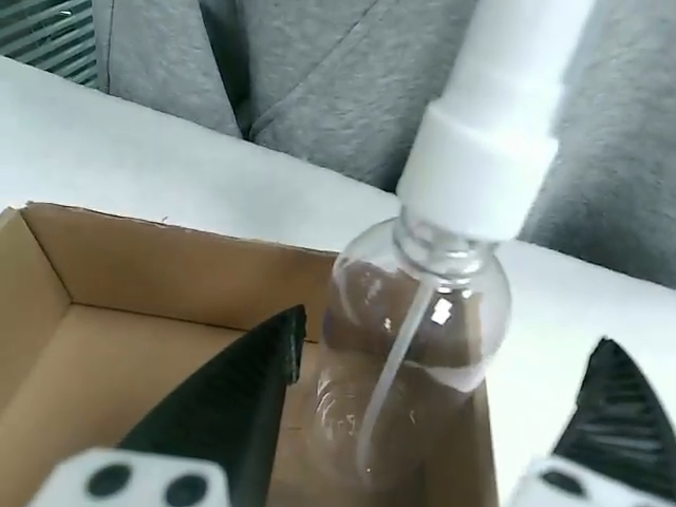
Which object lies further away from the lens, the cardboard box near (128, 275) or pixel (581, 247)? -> pixel (581, 247)
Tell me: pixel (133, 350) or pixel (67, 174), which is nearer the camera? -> pixel (133, 350)
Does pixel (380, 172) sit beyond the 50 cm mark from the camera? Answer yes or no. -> no
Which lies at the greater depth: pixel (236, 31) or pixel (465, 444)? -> pixel (236, 31)
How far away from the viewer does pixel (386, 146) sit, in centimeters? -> around 23.7 cm
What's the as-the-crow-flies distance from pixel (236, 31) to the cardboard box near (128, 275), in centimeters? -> around 14.2 cm
